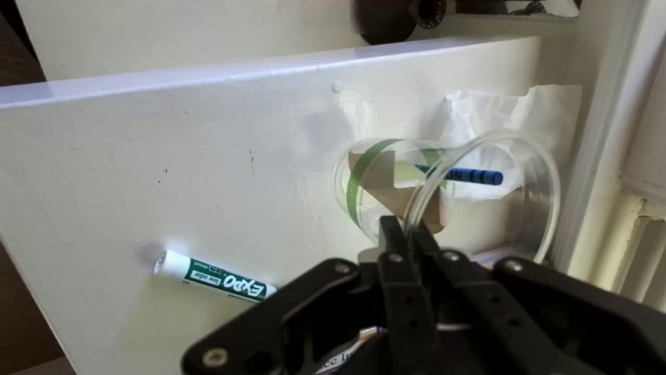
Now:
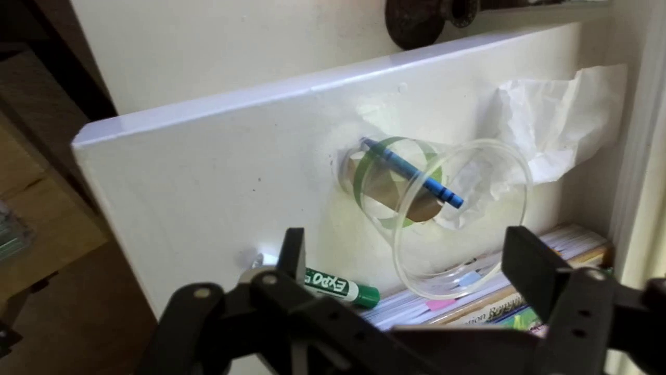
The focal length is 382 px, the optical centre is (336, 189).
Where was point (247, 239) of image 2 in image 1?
[152, 234]
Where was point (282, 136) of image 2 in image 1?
[196, 127]
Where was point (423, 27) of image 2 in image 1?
[391, 24]
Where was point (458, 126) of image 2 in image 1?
[400, 134]
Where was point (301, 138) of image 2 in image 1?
[217, 130]
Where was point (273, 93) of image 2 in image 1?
[189, 78]
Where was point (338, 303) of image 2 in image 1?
on the gripper
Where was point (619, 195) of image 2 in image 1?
[564, 219]
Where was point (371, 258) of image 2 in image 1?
[297, 263]
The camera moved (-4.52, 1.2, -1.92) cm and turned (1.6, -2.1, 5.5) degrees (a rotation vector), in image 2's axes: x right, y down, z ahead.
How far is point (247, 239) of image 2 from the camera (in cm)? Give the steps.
Match in image 1: (152, 234)
Lens distortion: small
With the camera's turn undone = (152, 234) rotated by (-1.6, 2.1, -5.5) degrees = (174, 261)
Disparity in x = 174 - 247 = -73 px
Pixels from centre = 174 - 336 = -162 px
Depth = (focal length * move right - pixels from centre * move ahead) / disparity = (382 * (-4.52) - (-162) * (-1.92)) / (-73) = (-1726.64 - 311.04) / (-73) = -2037.68 / (-73) = 27.9 cm
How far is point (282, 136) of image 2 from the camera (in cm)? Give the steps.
Match in image 1: (196, 127)
Lens distortion: small
With the camera's turn undone = (196, 127) rotated by (-1.6, 2.1, -5.5) degrees = (207, 151)
Disparity in x = 207 - 282 = -75 px
Pixels from centre = 207 - 336 = -129 px
Depth = (focal length * move right - pixels from centre * move ahead) / disparity = (382 * (-4.52) - (-129) * (-1.92)) / (-75) = (-1726.64 - 247.68) / (-75) = -1974.32 / (-75) = 26.3 cm
